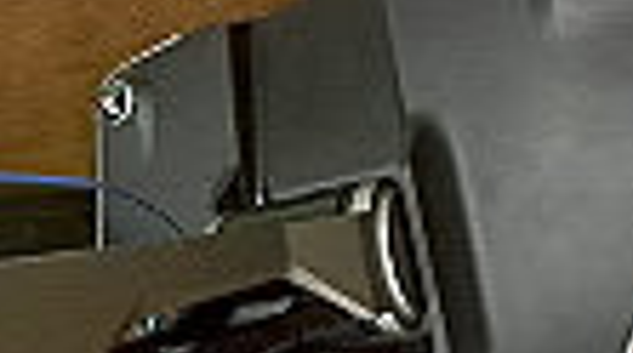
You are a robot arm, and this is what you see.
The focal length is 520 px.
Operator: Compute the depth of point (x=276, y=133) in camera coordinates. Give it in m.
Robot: 0.580 m
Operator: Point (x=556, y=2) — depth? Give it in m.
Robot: 0.417 m
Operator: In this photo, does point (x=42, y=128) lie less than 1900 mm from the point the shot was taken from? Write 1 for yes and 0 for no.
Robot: 1
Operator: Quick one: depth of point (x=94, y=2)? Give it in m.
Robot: 0.896 m
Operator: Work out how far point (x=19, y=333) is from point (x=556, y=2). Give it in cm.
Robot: 43.1 cm
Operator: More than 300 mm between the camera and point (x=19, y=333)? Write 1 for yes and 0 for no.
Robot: 0
